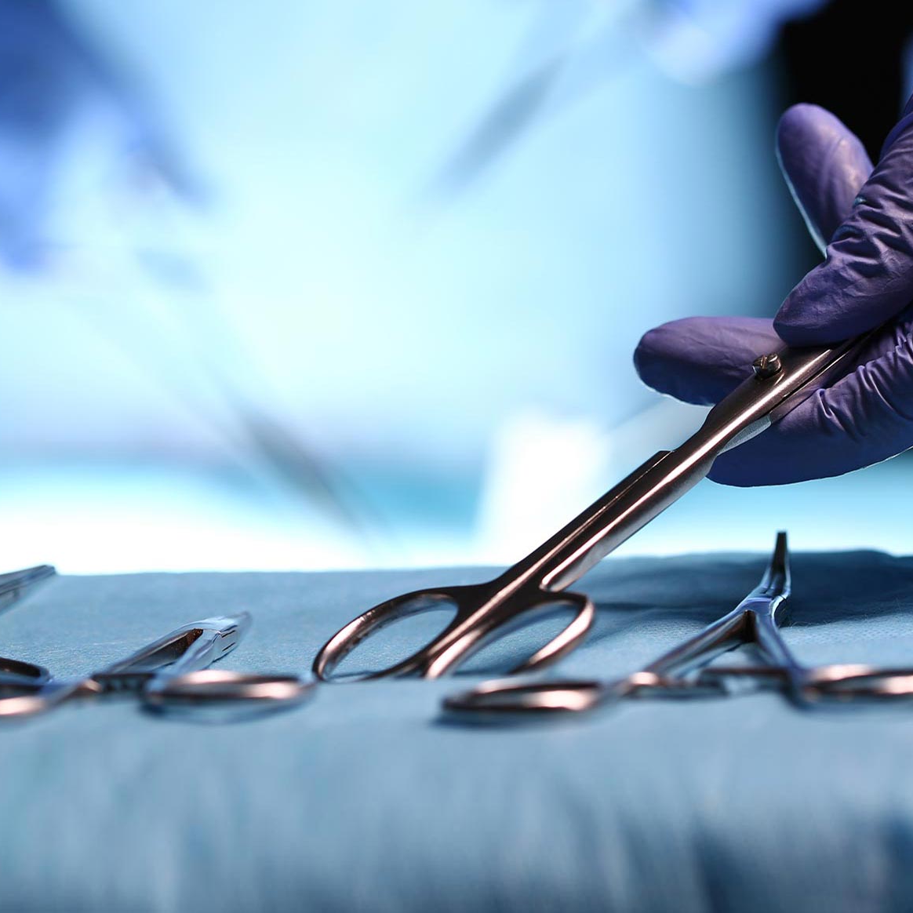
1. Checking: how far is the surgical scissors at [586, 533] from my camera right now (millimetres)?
345
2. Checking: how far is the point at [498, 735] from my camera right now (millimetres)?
273
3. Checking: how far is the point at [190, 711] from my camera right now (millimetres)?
291
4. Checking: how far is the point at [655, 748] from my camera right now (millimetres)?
266
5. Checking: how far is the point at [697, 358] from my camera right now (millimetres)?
417
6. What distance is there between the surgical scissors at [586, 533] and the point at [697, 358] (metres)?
0.086
